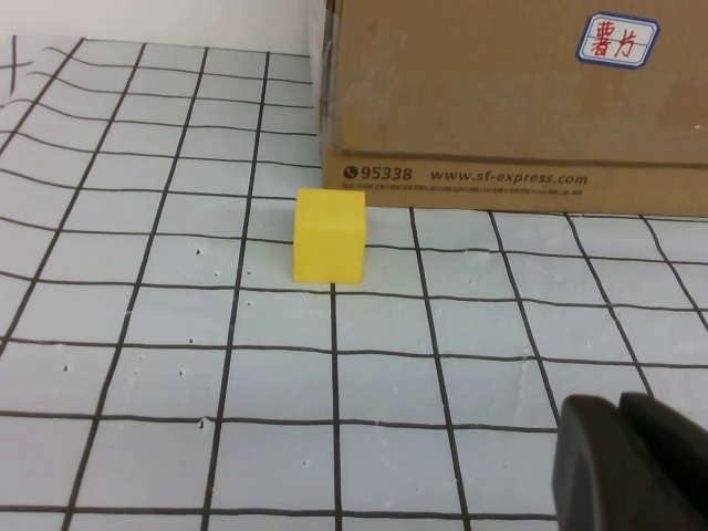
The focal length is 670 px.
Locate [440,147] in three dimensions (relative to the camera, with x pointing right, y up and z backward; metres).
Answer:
(0.054, 0.076, -0.400)

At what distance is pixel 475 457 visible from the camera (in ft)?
0.956

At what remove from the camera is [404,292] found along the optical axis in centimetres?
37.0

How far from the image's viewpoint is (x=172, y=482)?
0.272m

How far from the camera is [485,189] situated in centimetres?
42.2

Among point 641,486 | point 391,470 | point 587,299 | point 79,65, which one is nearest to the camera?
point 641,486

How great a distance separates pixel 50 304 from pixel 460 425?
213mm

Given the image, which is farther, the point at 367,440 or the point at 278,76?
the point at 278,76

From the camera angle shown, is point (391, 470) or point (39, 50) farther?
point (39, 50)

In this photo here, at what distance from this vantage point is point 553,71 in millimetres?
367

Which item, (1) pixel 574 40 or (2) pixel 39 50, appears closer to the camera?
(1) pixel 574 40

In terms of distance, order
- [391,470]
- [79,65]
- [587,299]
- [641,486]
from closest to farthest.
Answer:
1. [641,486]
2. [391,470]
3. [587,299]
4. [79,65]

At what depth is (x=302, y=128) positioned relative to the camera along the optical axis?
1.649ft

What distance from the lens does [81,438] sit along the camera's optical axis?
284mm

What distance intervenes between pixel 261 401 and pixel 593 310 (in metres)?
0.190

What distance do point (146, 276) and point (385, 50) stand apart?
6.94 inches

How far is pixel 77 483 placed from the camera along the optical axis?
10.55 inches

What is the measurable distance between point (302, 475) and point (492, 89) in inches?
9.12

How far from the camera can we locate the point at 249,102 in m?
0.527

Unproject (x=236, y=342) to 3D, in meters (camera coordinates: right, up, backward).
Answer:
(-0.056, -0.034, -0.332)

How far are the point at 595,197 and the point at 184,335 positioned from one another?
0.888ft

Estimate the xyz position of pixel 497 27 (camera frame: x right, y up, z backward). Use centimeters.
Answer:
(7.6, 12.8, -34.8)

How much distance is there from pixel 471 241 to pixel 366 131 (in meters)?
0.093
